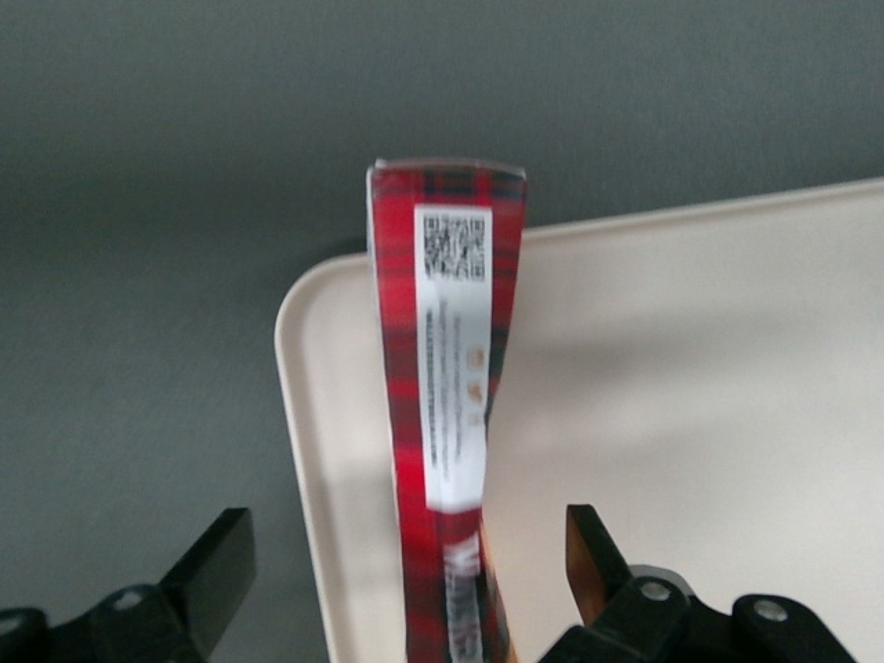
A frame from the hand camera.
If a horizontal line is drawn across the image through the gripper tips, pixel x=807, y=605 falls below it.
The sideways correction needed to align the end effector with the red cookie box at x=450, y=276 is 1.3 centimetres right.
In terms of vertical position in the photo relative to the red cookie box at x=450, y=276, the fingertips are further down.
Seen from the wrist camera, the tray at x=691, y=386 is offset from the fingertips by 13.2 centimetres right.
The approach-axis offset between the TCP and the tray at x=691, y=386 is 10.0 centimetres.
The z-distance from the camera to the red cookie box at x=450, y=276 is 12.5 centimetres.
